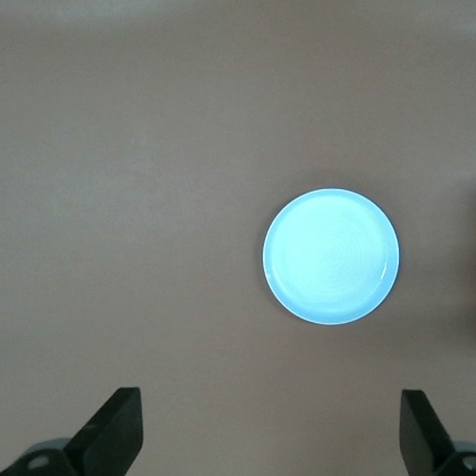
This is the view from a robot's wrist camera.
(1) Does the width of the light blue plate at (331, 243) exceed 10 inches? Answer yes or no.
Solution: no
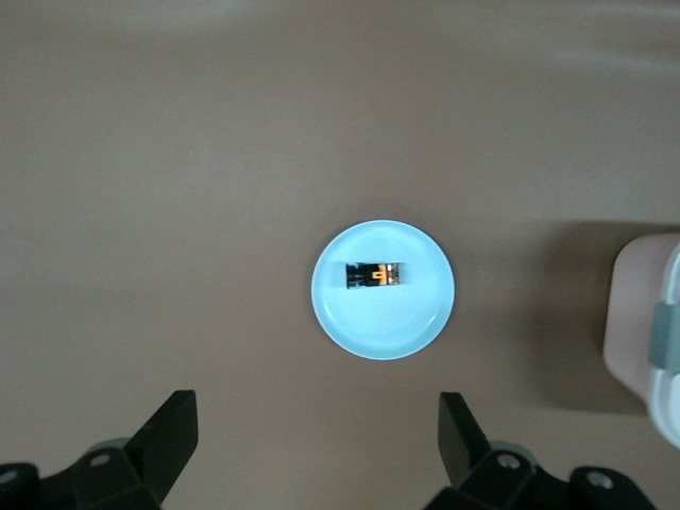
(2) Does the width of the blue plate at (378, 323) exceed 11 inches? Answer yes or no.
Solution: no
